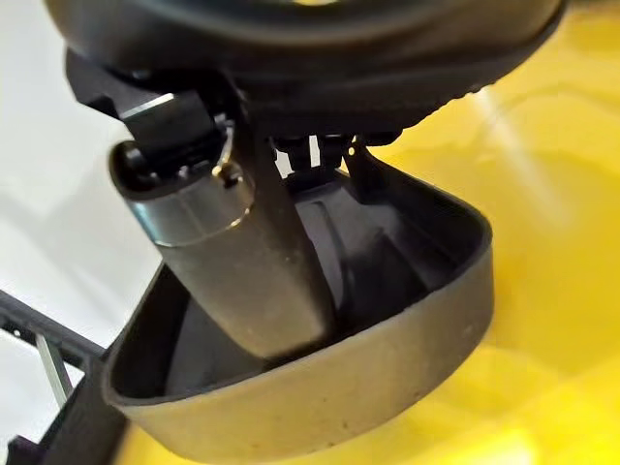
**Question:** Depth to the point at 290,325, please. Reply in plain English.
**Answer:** Looks like 7 cm.

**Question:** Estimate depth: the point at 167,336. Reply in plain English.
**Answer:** Approximately 12 cm.

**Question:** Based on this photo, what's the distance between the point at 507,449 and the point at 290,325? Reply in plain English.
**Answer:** Just about 9 cm.

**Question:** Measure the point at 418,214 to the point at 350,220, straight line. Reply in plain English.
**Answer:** About 4 cm, straight-line.

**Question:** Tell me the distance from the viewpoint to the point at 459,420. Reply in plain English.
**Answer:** Close to 11 cm.

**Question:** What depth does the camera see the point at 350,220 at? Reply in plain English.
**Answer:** About 14 cm.

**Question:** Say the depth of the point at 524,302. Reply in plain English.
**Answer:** Looks like 12 cm.

